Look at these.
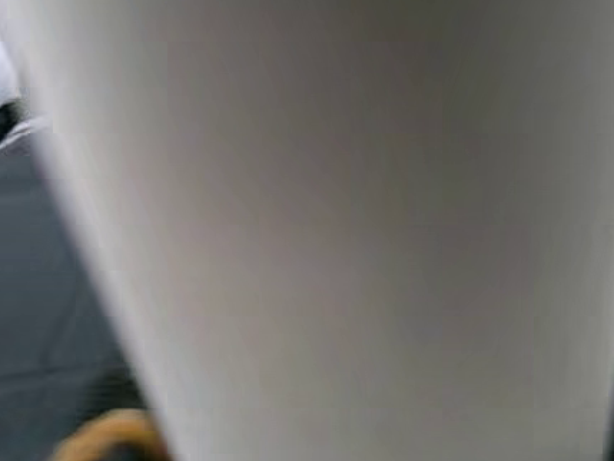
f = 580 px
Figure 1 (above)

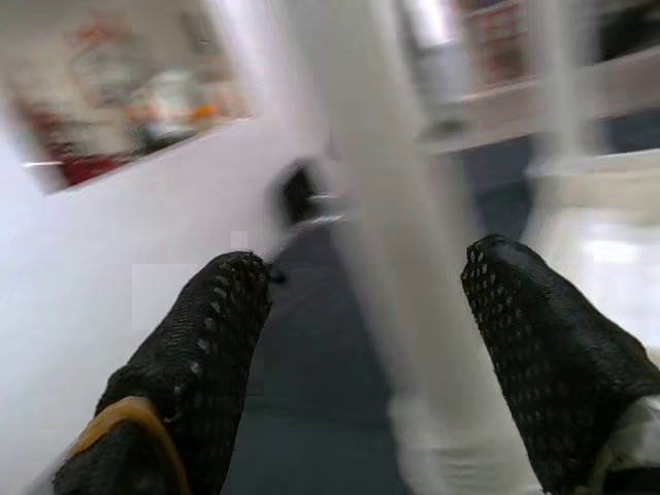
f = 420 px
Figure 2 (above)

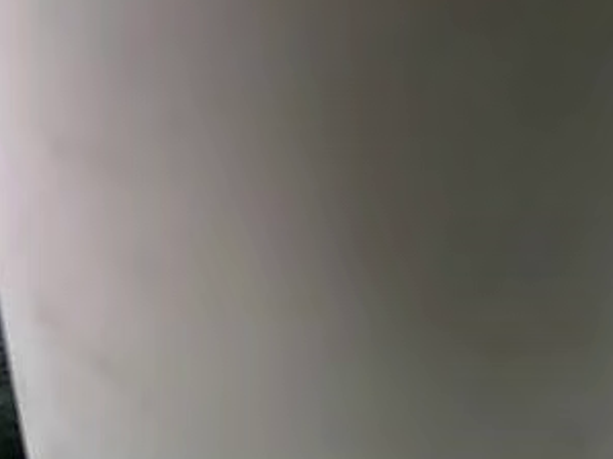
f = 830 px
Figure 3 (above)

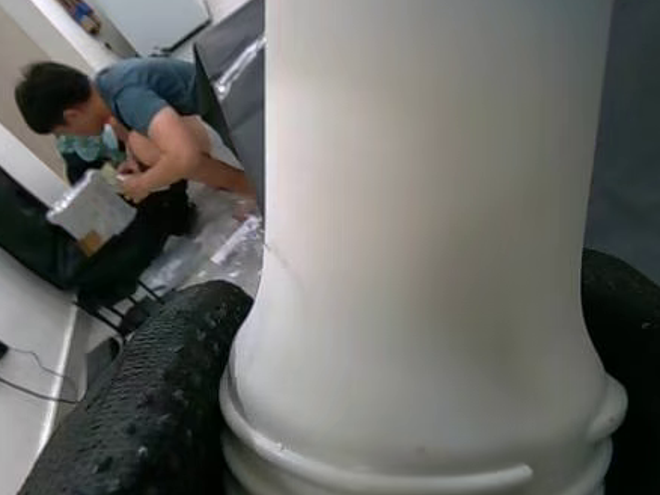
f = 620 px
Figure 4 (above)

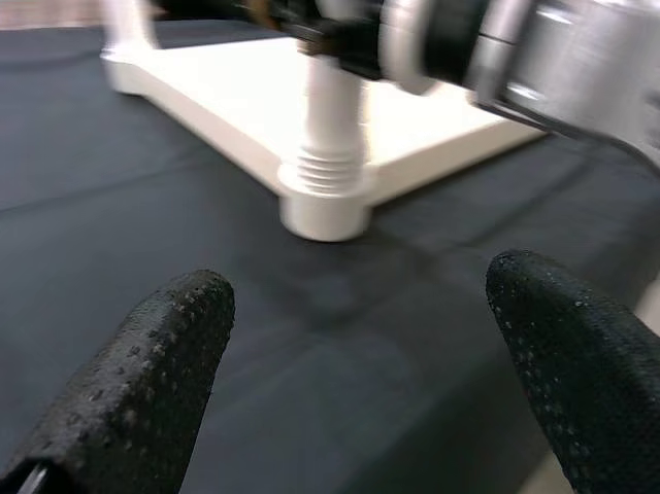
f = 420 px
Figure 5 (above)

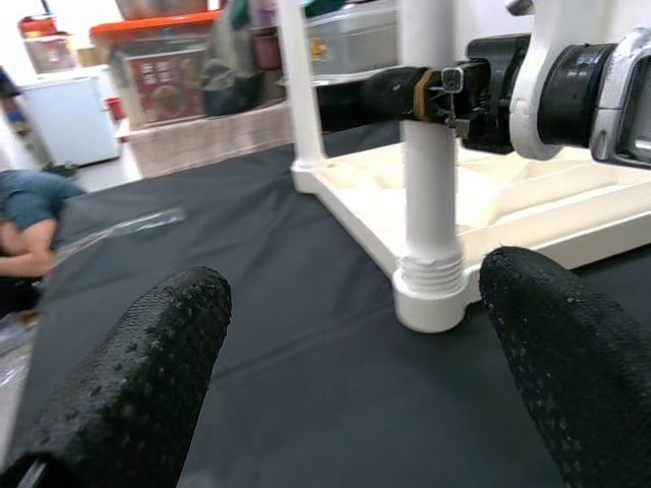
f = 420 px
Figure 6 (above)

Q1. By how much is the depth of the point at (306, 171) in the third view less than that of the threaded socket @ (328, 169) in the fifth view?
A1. 0.201m.

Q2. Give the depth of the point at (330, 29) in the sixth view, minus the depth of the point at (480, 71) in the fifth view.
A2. 0.719m.

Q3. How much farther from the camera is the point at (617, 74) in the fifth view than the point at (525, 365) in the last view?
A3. 0.048m.

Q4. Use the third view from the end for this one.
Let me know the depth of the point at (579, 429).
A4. Around 0.062m.

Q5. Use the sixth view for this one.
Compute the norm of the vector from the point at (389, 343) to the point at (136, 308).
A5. Around 0.239m.

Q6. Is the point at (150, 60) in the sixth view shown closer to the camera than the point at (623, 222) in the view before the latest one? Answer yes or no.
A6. No.

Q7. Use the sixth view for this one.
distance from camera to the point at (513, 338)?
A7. Around 0.087m.

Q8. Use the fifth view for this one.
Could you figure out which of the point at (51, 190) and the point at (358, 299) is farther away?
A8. The point at (51, 190).

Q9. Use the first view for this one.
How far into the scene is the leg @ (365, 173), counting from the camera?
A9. Around 0.046m.

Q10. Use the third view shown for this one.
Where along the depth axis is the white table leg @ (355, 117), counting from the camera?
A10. Around 0.046m.

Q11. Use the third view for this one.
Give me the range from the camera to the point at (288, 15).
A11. Around 0.044m.

